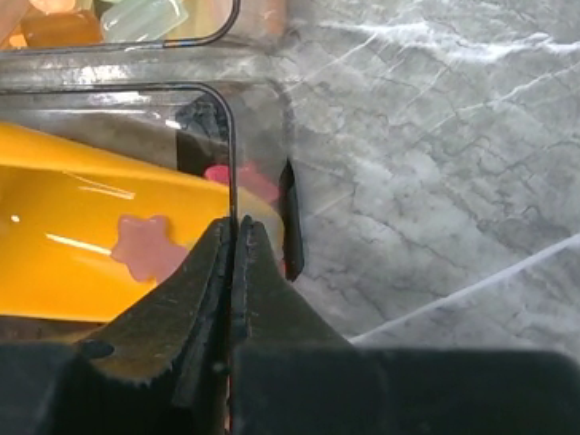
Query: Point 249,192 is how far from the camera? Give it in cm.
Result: 17.0 cm
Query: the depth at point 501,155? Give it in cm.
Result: 18.4 cm
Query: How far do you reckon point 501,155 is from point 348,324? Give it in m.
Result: 0.070 m
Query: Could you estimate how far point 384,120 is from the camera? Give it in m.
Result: 0.188 m
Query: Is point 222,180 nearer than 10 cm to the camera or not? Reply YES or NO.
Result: NO
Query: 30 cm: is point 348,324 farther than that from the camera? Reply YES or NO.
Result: NO
